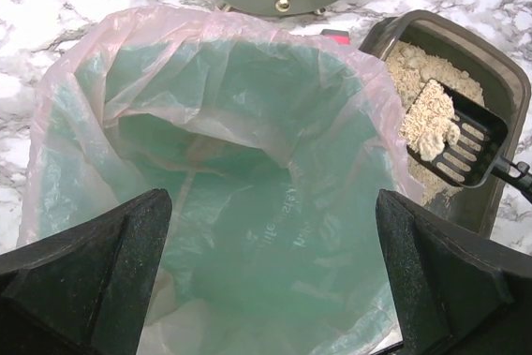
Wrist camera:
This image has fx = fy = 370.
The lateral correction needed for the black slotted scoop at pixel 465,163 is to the right.
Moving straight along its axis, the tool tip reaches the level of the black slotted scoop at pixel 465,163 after 179 millimetres.
